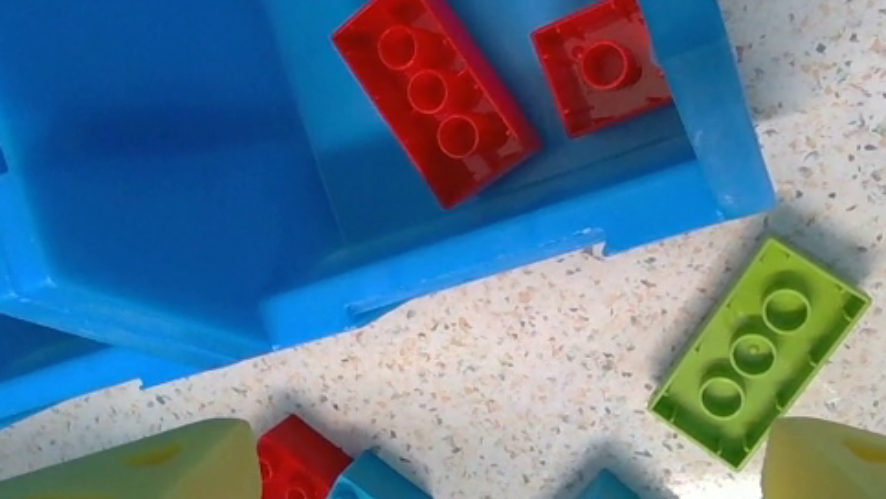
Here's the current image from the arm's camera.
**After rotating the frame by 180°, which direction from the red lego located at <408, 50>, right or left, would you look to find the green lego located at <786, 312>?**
left

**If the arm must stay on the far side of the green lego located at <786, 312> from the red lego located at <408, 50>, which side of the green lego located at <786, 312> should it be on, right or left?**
right

